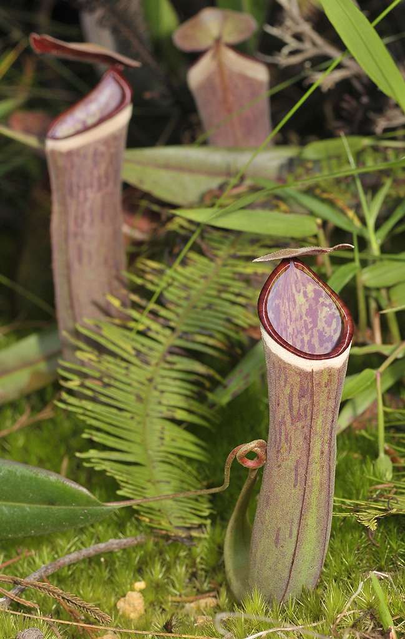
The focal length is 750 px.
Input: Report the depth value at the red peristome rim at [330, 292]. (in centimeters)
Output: That's 26.1 centimeters.
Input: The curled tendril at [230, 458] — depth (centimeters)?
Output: I'd say 26.5 centimeters.
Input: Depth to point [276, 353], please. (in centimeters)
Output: Close to 24.9 centimeters.
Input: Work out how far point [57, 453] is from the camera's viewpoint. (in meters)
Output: 0.386 meters or so.
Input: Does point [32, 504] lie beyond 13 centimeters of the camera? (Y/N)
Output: Y
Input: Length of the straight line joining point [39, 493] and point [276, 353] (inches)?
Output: I get 4.3 inches.
